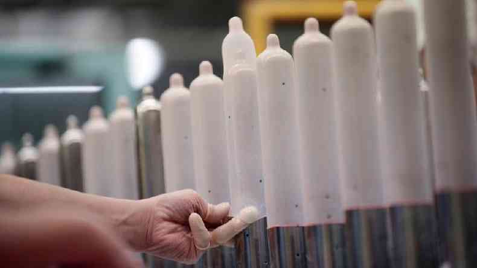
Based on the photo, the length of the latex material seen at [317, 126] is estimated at 0.20 m.
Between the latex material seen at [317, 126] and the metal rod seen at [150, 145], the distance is 0.32 m.
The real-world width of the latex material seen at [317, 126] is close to 0.04 m.
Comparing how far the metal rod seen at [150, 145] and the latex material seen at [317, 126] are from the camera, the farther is the metal rod.
